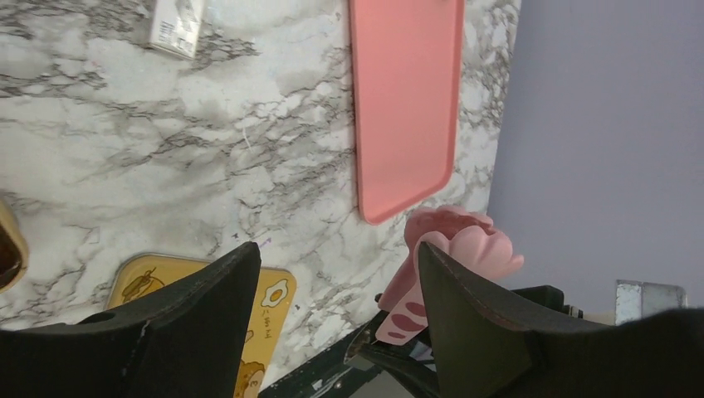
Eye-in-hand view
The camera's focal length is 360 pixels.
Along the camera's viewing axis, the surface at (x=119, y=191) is 0.26 meters out.
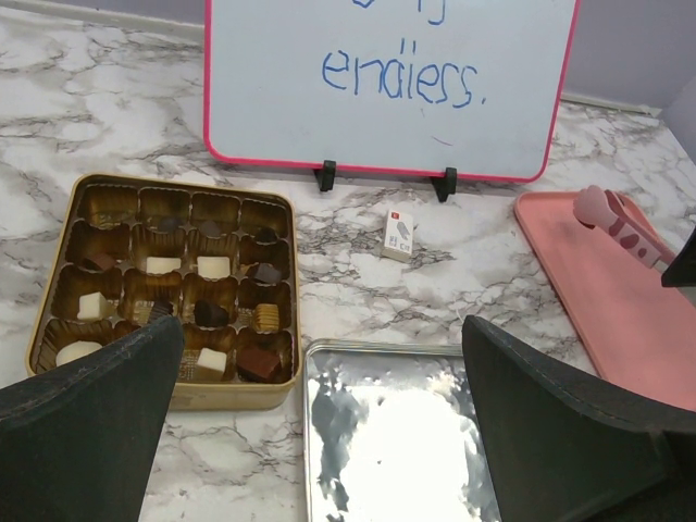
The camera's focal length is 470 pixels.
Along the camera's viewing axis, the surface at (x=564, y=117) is 0.78 meters out.
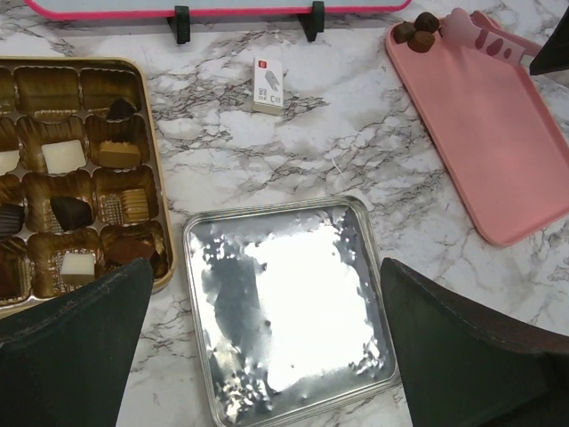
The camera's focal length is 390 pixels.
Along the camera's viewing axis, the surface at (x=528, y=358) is 0.06 meters out.
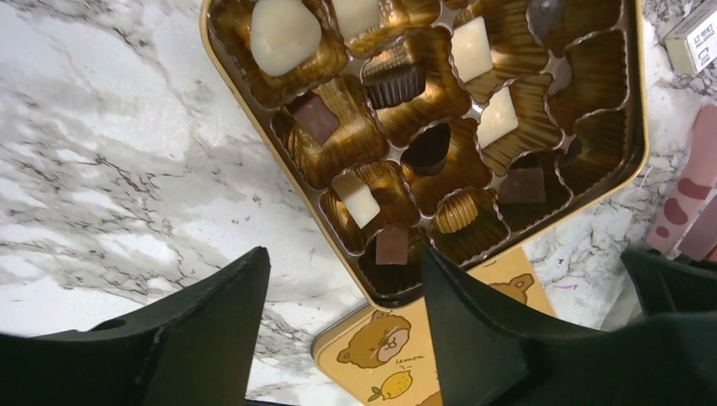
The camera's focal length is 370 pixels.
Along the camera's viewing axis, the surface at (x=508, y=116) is 0.21 meters out.
